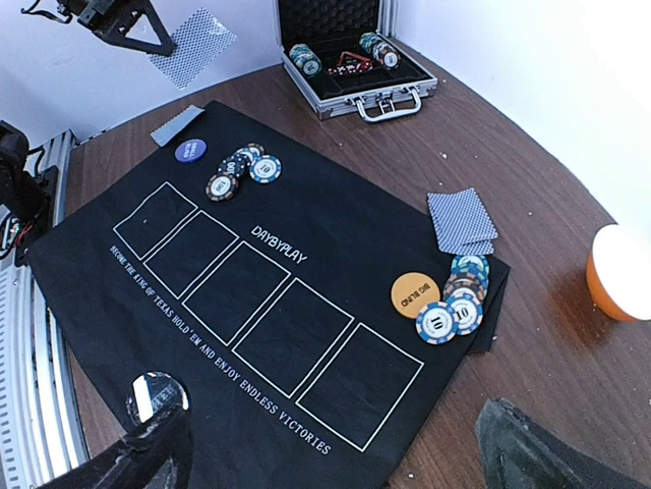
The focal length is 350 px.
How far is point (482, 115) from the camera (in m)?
0.498
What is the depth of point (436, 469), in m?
0.239
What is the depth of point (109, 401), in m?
0.264
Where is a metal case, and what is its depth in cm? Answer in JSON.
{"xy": [380, 96], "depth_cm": 48.2}
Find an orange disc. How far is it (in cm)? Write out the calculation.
Pixel: (414, 289)
Edge pixels: (401, 277), (423, 306)
Apparent span = √((423 - 401)² + (306 - 277)²) = 36 px
True span ≈ 3.6 cm
Distance from the camera = focal length × true span / apparent span = 350 × 3.6 / 36 = 35.0 cm
